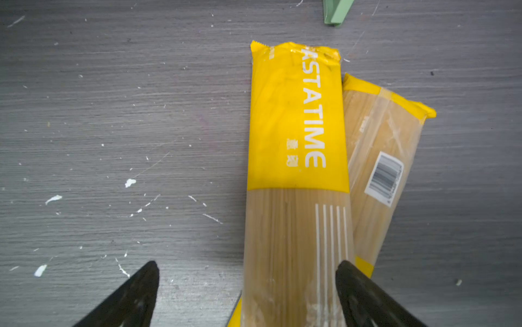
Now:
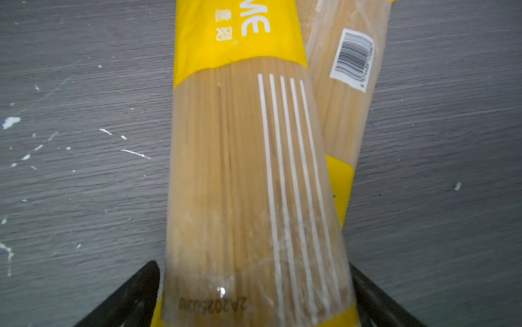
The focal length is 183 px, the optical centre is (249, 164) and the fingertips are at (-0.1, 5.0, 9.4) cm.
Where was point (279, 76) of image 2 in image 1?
[330, 205]
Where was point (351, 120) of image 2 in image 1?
[376, 228]
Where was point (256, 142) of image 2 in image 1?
[311, 255]
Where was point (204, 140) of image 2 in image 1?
[274, 243]
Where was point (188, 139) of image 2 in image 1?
[263, 237]
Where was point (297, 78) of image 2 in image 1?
[341, 206]
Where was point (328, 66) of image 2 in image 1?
[364, 182]
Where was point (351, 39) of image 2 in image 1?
[385, 162]
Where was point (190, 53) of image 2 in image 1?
[265, 170]
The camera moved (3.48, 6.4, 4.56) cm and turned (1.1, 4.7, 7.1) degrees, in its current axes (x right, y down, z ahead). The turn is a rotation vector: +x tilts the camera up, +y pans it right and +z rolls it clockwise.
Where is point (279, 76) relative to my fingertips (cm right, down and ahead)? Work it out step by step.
In image 1: (330, 205)
Lens distortion: small
With the camera's turn undone = (330, 205) rotated by (-1.1, -4.7, -7.1) degrees = (317, 198)
Parallax in y = 198 - 76 = 122 px
Pixels from centre = 198 - 164 = 34 px
Depth = (focal length × move down - pixels from centre × move ahead) / parallax = (183 × 6.4 - 34 × 4.56) / 122 = (1171.2 - 155.04) / 122 = 1016.16 / 122 = 8.3 cm
Right of the camera ≈ 1.4 cm
Down from the camera ≈ -3.8 cm
Offset = (right, down, depth) - fingertips = (1.4, -3.8, 8.3) - (-0.1, 5.0, 9.4) = (1.5, -8.8, -1.1) cm
Is that point where the fingertips would close? no
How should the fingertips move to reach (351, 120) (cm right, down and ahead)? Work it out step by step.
In image 1: (376, 228)
Lens distortion: small, but non-square pixels can throw off triangulation
Depth by eye ≈ 11.0 cm
Right of the camera = (x - centre x) × depth / focal length = (351 - 249) × 11.0 / 183 = 6.1 cm
Down from the camera = (y - centre y) × depth / focal length = (120 - 164) × 11.0 / 183 = -2.6 cm
Offset = (right, down, depth) - fingertips = (6.1, -2.6, 11.0) - (-0.1, 5.0, 9.4) = (6.2, -7.6, 1.6) cm
Is that point where the fingertips would close? no
